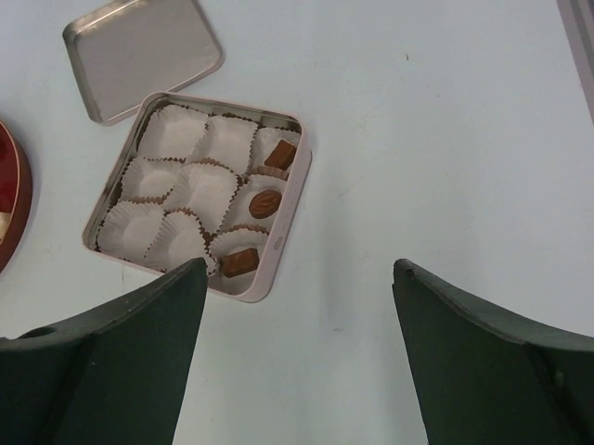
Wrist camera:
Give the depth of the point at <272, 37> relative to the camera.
443 mm

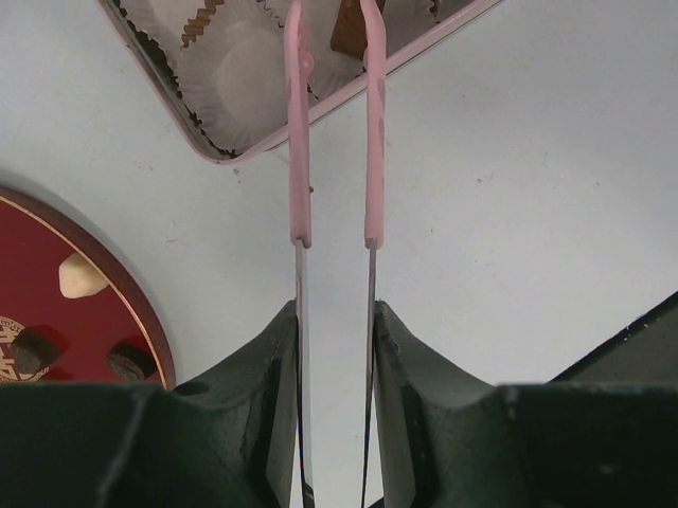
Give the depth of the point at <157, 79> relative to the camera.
193 mm

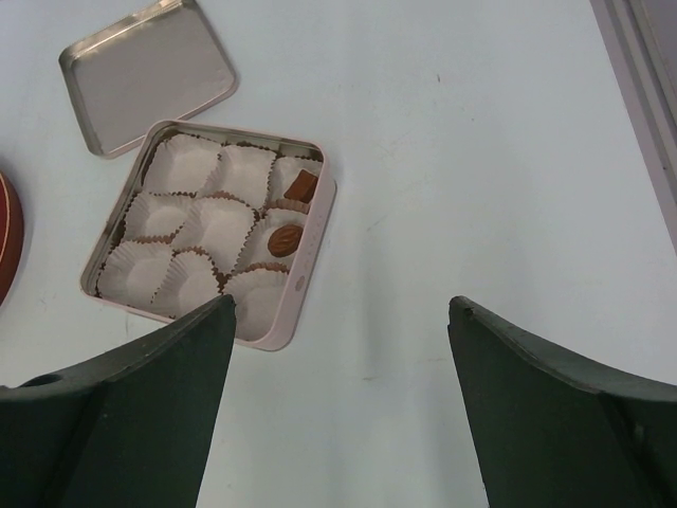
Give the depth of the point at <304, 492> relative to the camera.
324 mm

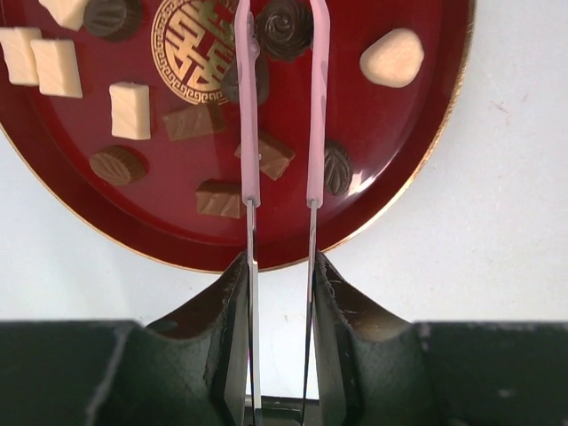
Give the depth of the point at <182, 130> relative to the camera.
223 mm

